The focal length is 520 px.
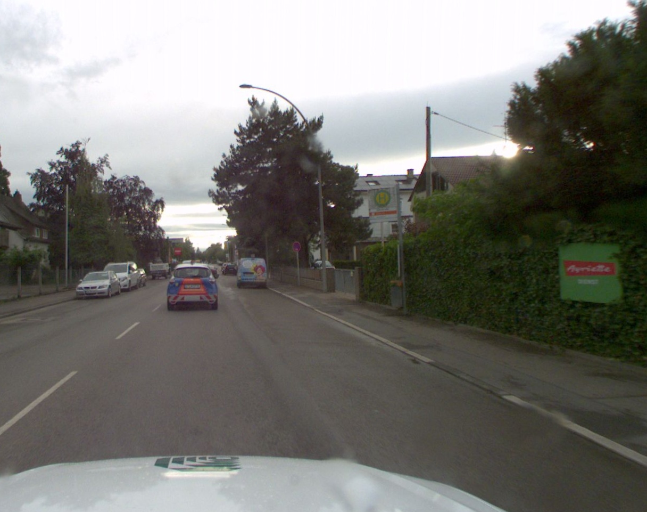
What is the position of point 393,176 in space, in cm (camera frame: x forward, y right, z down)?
(7278, 812, -1036)

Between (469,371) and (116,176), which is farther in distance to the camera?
(116,176)

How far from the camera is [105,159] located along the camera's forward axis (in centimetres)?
5770

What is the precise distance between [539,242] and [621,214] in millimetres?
1083

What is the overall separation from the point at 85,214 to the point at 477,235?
3606 cm

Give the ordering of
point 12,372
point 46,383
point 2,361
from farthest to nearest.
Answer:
point 2,361
point 12,372
point 46,383

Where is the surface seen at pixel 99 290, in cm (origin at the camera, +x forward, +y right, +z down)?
(2428, -1137, 176)

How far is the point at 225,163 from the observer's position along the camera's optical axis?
36587 mm

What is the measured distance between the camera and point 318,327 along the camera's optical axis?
12306 millimetres

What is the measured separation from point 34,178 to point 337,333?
56.4 m

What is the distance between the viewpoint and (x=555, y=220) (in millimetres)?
9288

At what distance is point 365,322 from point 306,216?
23.3 metres

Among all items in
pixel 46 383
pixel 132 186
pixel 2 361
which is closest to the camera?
pixel 46 383

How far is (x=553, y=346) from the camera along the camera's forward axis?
362 inches

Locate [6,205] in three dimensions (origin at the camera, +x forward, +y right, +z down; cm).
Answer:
(4720, -3268, -522)

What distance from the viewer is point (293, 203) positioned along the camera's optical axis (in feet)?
122

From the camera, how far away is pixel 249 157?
3436cm

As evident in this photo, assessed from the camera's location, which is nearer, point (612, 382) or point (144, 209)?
point (612, 382)

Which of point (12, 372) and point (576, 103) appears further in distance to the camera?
point (576, 103)

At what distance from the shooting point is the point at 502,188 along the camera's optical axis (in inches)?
413

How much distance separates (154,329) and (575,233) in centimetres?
796

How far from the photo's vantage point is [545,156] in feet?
29.9

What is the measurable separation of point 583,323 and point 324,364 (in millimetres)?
3758
